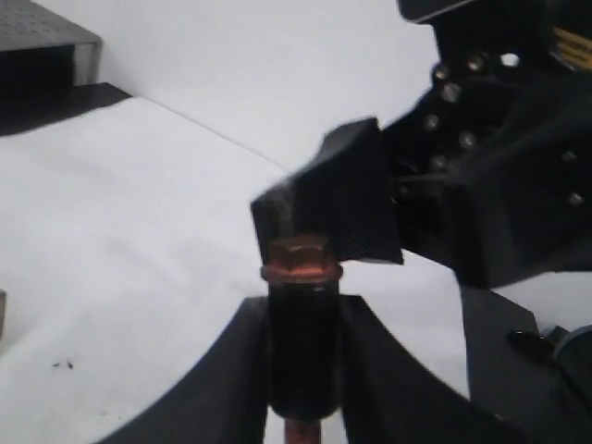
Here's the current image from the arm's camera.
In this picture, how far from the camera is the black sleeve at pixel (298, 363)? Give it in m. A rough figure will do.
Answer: 0.11
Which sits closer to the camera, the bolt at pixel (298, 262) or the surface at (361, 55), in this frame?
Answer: bolt at pixel (298, 262)
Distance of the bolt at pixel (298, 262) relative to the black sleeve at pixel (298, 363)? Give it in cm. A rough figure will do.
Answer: 2
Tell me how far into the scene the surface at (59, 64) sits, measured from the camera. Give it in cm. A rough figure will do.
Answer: 63
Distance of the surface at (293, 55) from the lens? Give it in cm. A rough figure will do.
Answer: 59
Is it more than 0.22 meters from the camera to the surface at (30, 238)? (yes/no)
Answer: Yes
